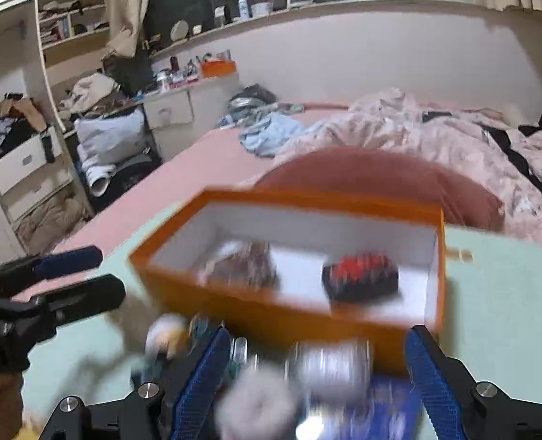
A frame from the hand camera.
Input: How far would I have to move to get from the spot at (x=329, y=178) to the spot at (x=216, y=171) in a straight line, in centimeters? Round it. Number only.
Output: 69
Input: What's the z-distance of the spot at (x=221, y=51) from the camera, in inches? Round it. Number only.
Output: 60
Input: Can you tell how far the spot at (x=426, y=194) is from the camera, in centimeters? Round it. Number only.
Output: 32
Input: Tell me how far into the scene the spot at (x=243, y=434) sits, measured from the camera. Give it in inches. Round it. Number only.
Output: 5
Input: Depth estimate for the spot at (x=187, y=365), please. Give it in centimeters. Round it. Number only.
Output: 8
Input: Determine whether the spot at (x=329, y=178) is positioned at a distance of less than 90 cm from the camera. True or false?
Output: true
